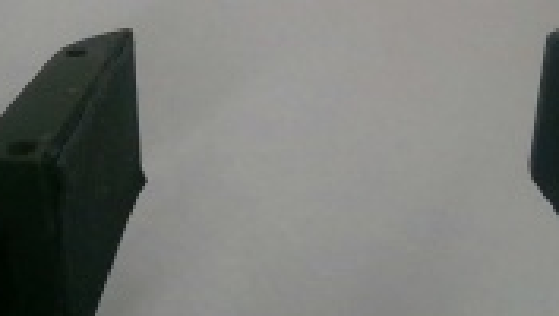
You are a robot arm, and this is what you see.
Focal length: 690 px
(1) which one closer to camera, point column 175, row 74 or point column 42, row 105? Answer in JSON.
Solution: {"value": "point column 42, row 105"}
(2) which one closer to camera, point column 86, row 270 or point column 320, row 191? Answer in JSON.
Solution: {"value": "point column 86, row 270"}
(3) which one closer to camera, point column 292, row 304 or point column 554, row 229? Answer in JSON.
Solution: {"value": "point column 292, row 304"}
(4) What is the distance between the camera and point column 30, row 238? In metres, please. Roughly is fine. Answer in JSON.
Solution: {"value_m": 0.07}
